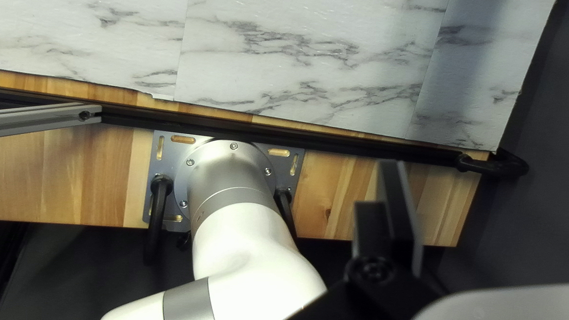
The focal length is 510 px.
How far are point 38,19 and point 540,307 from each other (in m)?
0.569

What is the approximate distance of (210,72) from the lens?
592mm

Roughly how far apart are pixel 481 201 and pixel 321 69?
1.136ft

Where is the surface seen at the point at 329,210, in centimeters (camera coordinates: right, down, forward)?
(6.3, 7.0, 69.3)

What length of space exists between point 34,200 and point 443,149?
1.711 feet

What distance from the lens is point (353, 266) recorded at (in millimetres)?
105

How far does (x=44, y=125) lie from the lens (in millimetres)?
518

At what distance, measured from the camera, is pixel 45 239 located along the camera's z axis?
90.7 cm

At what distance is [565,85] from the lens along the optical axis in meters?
0.651

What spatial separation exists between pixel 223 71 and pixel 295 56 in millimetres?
86

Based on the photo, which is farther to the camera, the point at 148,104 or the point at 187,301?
the point at 148,104

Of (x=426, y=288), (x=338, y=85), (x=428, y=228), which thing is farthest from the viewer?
(x=428, y=228)

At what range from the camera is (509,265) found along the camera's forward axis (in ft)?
2.340

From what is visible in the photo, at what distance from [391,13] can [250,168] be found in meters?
0.259

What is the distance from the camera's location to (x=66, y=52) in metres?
0.554

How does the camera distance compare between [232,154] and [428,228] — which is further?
[428,228]

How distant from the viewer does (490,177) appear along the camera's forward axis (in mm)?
744

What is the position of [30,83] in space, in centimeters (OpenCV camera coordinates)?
(-26.6, -8.1, 56.2)

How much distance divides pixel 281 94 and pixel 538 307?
0.558 metres

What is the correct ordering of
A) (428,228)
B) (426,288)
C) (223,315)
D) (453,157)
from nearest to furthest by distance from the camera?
(426,288) < (223,315) < (453,157) < (428,228)

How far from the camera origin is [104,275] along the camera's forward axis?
872mm

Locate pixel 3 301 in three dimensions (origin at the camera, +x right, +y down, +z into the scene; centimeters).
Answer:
(-43.3, 22.1, 82.3)

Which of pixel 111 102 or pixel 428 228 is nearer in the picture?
pixel 111 102
